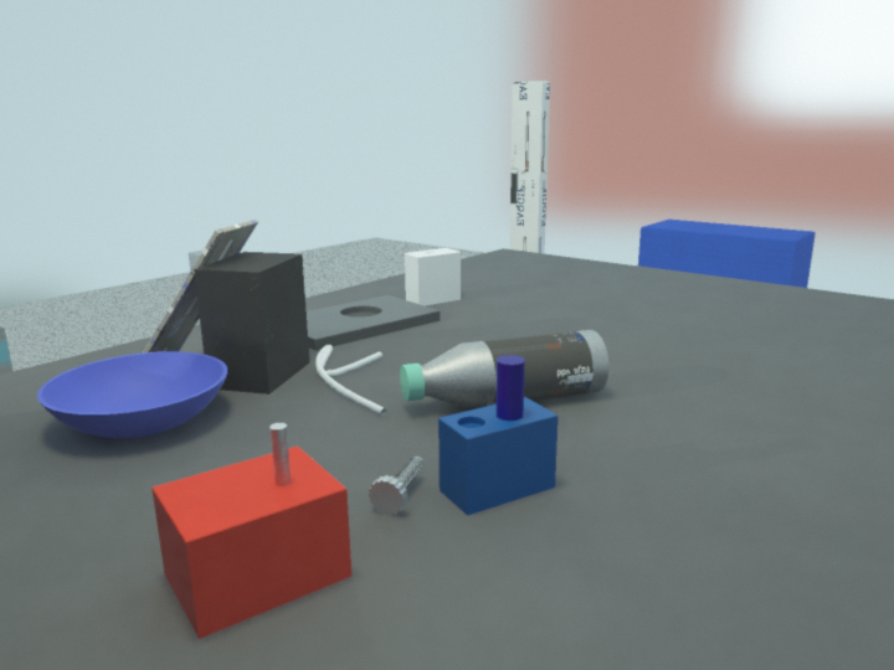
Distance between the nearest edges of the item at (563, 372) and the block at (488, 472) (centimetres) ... 8.7
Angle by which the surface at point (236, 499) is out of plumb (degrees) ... 90
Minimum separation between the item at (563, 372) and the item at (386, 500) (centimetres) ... 9.4
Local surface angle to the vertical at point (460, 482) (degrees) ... 0
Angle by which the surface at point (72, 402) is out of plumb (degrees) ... 43
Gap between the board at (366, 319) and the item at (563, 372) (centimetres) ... 18.4
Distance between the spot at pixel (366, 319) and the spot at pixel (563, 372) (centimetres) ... 29.8
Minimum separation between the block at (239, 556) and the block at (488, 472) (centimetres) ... 8.6
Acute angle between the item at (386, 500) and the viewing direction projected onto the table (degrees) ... 21
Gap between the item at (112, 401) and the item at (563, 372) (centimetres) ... 14.1
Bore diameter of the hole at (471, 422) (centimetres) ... 1.8
